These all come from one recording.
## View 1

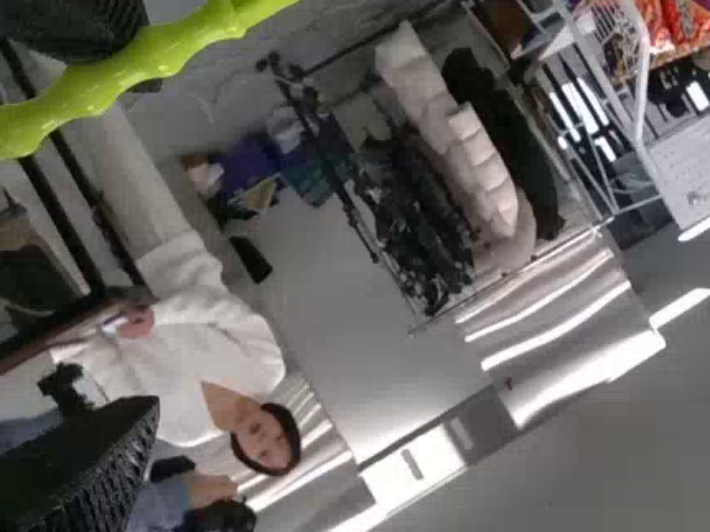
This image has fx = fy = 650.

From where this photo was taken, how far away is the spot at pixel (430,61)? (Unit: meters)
3.15 m.

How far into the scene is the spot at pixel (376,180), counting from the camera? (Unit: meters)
3.15 m.

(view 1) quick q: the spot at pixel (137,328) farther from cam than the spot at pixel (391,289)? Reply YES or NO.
NO.

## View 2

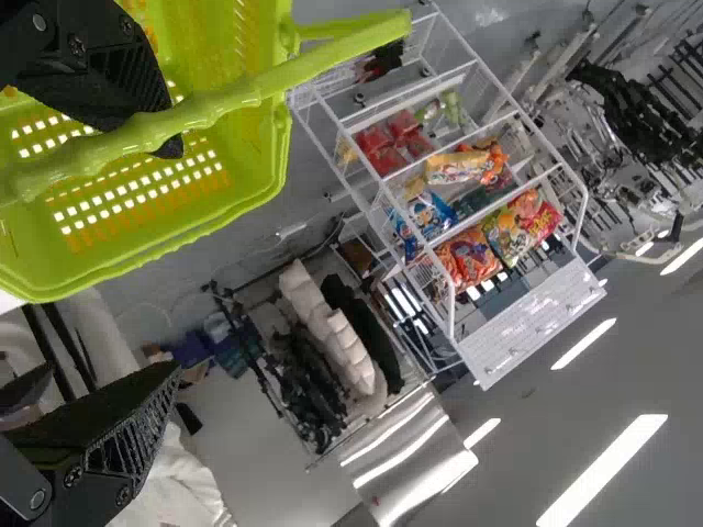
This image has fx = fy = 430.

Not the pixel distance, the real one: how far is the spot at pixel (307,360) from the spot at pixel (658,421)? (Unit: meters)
2.62 m.

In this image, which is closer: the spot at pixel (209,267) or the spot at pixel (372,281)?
The spot at pixel (209,267).

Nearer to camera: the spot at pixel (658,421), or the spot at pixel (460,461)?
The spot at pixel (658,421).

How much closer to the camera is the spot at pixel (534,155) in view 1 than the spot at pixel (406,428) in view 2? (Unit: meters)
0.57 m.

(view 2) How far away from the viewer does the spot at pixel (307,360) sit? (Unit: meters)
3.28 m.

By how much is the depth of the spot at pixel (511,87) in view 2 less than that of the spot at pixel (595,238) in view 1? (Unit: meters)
0.51 m.

